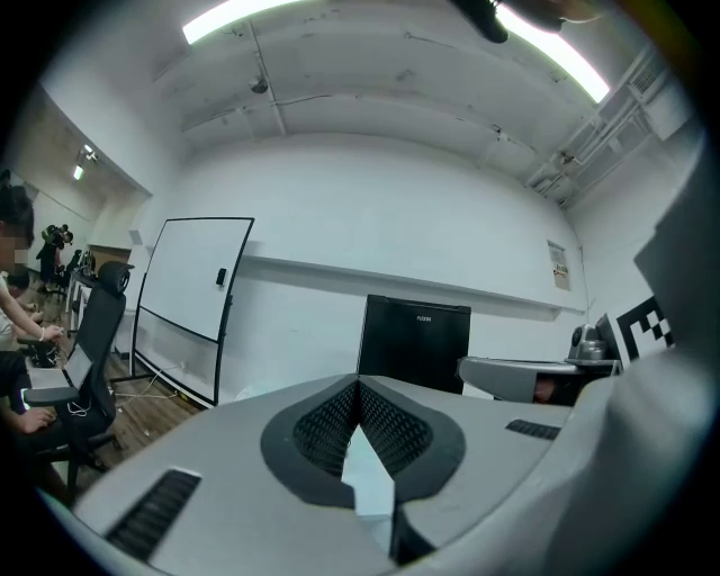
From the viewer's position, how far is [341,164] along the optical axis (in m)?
1.341

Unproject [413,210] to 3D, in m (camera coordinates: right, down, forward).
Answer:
(0.413, -0.613, 1.242)

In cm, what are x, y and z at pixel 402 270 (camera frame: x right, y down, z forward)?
(27.9, -12.2, 113.2)

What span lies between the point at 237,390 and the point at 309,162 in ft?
6.861

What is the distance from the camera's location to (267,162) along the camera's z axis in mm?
1358

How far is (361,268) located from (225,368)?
136.5 centimetres

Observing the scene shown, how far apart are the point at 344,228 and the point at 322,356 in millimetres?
929

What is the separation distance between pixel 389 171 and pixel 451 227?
737 mm

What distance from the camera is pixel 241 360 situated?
1121 millimetres

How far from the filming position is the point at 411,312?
22.69 inches

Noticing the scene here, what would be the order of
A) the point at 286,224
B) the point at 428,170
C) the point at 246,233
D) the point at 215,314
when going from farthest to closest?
the point at 428,170, the point at 286,224, the point at 246,233, the point at 215,314

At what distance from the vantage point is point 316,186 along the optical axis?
1281 mm

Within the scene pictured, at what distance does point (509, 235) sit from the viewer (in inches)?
48.59

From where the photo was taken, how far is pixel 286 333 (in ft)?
3.851

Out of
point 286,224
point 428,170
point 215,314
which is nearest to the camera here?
point 215,314

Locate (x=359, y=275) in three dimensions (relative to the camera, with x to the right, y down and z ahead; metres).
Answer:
(-0.012, -0.099, 1.247)

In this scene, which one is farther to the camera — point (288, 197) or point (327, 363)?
point (288, 197)

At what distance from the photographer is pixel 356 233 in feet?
3.889

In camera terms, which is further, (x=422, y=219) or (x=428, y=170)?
(x=428, y=170)

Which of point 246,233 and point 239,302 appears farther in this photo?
point 239,302

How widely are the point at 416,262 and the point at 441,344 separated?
713mm

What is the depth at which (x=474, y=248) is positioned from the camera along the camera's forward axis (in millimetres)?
1189

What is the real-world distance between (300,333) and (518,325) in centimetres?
184.2
